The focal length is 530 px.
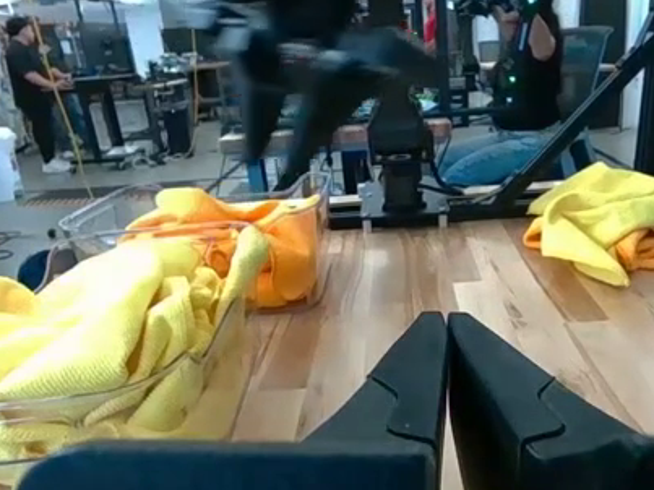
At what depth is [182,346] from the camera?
295 mm

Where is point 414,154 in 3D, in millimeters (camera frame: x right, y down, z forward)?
(122, -124, 714)

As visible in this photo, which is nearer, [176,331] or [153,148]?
[176,331]

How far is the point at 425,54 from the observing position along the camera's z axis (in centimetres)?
28.2

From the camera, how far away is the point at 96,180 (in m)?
4.270

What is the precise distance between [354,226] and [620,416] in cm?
47.6

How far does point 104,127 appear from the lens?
4.324 meters

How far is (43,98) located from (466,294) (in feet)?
14.219

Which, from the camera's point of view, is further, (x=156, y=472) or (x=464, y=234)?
(x=464, y=234)

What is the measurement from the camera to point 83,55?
13.592 ft

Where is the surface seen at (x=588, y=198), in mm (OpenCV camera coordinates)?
(293, -52, 556)

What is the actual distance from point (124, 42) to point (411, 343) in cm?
460.1

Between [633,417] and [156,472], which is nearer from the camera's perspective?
[156,472]

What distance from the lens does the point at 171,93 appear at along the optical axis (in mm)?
4268

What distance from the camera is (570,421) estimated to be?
5.9 cm

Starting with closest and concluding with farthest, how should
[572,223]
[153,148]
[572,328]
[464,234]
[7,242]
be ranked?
[572,328] → [572,223] → [464,234] → [7,242] → [153,148]

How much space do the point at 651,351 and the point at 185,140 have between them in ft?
14.113

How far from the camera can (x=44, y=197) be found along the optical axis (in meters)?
4.252

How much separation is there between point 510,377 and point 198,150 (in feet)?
14.834

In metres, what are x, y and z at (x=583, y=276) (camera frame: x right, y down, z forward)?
(0.271, 0.033, 0.523)

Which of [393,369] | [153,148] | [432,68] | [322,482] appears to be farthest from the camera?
[153,148]

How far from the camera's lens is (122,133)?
4.353 metres

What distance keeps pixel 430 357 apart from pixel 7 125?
478.2 centimetres
